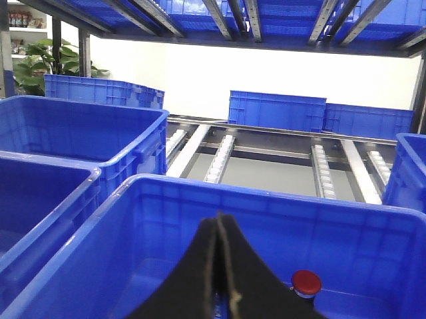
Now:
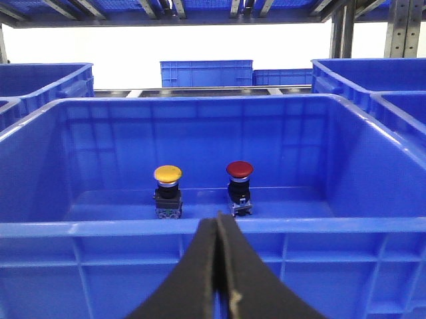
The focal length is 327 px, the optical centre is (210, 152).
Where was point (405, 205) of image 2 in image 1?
out of view
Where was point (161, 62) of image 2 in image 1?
[231, 91]
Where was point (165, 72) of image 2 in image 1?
[233, 100]
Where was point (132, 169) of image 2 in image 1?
hidden
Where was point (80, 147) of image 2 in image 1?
[148, 219]
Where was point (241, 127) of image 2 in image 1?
[312, 229]
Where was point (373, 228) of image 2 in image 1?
out of view
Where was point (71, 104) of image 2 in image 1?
[145, 181]
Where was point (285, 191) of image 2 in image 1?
[352, 301]
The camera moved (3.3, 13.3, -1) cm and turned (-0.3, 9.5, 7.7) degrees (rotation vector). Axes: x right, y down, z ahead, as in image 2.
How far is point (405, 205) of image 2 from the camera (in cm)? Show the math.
Same point in image 1: out of view, so can't triangulate
Depth ≈ 30.9 cm
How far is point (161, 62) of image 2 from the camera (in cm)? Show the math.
Same point in image 1: (231, 91)
Lens distortion: small
Corrected for the turn = (231, 91) rotated by (0.3, -9.5, -7.7) degrees = (168, 90)
Parallax in y = 90 − 62 = 28 px
Pixels from centre = 90 − 152 = -62 px
Depth = (focal length × move down − pixels from centre × move ahead) / parallax = (327 × 13.3 − (-62) × (-1)) / 28 = (4349.1 − 62) / 28 = 4287.1 / 28 = 153.1 cm
